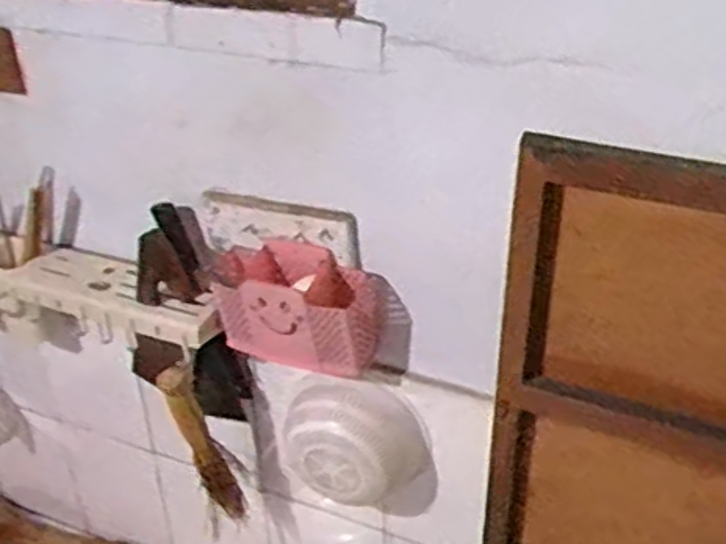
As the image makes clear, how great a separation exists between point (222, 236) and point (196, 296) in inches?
3.62

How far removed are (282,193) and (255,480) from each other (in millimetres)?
480

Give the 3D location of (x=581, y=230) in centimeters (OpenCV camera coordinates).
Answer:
(21.6, -4.1, 87.0)

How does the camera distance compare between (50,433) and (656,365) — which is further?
(50,433)

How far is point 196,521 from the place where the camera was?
1.522m

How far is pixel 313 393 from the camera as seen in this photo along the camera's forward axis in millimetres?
1124

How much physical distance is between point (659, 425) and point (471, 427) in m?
0.279

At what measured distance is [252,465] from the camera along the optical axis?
4.312ft

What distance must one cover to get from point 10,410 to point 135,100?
679 millimetres

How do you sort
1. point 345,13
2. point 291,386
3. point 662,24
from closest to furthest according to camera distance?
point 662,24
point 345,13
point 291,386

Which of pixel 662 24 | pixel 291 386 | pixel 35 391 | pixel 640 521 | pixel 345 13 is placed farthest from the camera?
pixel 35 391

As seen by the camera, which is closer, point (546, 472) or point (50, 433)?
point (546, 472)

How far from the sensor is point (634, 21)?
78.6cm

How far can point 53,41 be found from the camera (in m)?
1.054

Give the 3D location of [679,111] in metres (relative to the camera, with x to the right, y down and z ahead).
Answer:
(0.294, -0.149, 0.820)

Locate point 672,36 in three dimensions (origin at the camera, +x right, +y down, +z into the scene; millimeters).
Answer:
(273, -208, 780)

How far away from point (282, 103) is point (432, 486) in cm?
57.9

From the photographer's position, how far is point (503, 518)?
3.675 feet

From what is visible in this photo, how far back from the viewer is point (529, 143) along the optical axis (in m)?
0.815

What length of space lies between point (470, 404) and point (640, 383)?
10.27 inches

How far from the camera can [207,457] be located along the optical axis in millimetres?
1180

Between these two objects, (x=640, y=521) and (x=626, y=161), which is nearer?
(x=626, y=161)

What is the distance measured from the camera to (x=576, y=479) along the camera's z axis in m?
1.051
